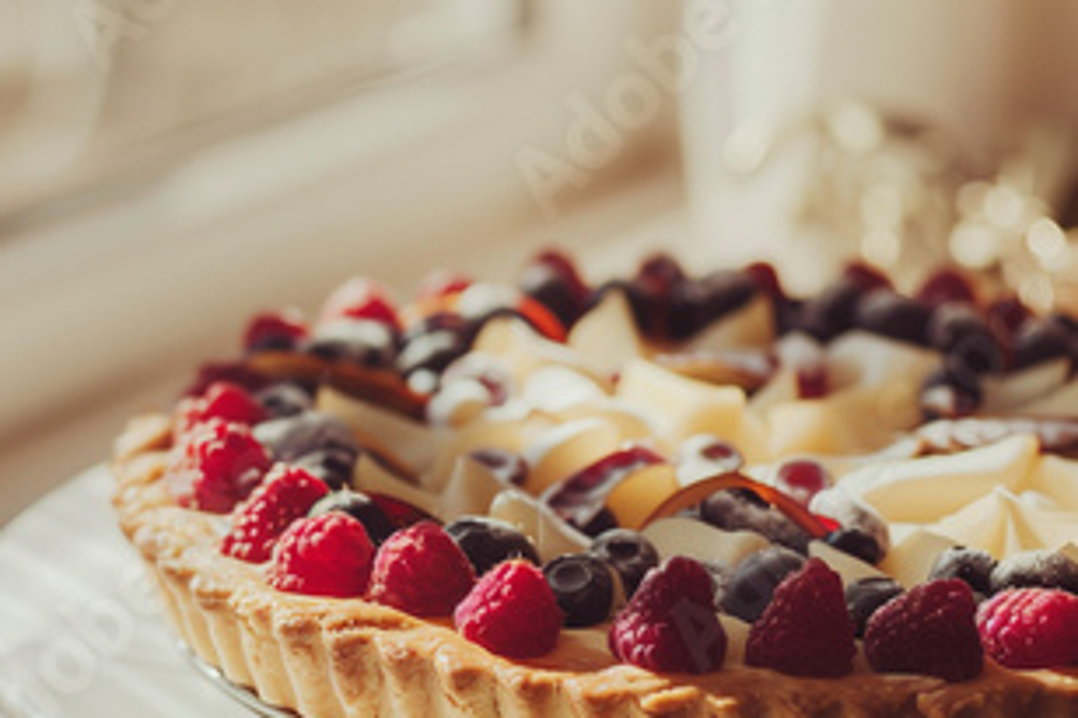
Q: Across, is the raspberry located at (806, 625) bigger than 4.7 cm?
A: no
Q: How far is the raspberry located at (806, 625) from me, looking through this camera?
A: 65.5 cm
